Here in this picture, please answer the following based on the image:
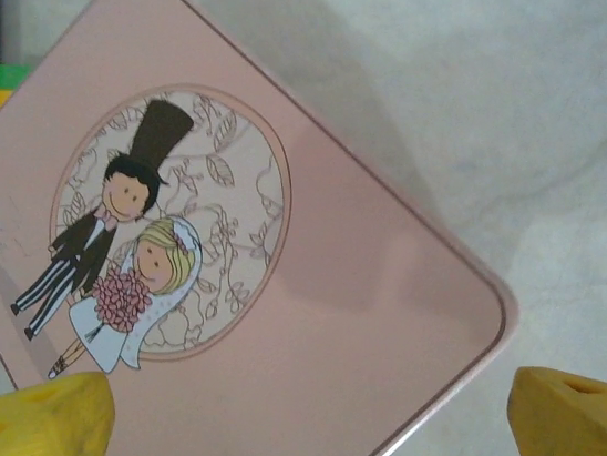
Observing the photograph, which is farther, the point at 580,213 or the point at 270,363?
the point at 580,213

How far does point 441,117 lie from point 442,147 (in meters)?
0.02

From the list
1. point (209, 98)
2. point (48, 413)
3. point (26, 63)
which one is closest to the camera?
point (48, 413)

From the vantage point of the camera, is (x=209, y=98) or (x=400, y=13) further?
(x=400, y=13)

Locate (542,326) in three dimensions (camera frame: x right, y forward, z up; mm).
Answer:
(113, 205, -47)

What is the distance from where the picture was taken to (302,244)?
0.522 feet

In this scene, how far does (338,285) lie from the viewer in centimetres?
15.2

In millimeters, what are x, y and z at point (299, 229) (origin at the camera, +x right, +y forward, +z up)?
(-1, 161, 0)

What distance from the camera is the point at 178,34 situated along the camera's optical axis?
0.639ft

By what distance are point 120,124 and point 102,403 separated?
5.56 inches

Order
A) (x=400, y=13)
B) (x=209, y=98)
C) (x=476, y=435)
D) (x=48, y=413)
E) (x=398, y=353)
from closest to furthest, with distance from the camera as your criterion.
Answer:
(x=48, y=413)
(x=398, y=353)
(x=209, y=98)
(x=476, y=435)
(x=400, y=13)

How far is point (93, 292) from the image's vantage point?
186 millimetres

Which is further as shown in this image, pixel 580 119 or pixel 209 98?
pixel 580 119

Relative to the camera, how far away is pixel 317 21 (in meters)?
0.27

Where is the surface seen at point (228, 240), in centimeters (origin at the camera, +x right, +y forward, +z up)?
(-2.9, 17.0, -0.5)

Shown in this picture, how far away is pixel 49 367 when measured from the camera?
187mm

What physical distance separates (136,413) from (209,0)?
26.8 cm

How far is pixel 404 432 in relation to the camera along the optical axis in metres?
0.14

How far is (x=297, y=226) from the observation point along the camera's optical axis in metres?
0.16

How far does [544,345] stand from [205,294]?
0.16 m

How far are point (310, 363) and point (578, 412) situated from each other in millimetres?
92

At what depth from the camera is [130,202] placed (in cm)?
18.8

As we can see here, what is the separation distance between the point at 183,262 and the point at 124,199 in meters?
0.04
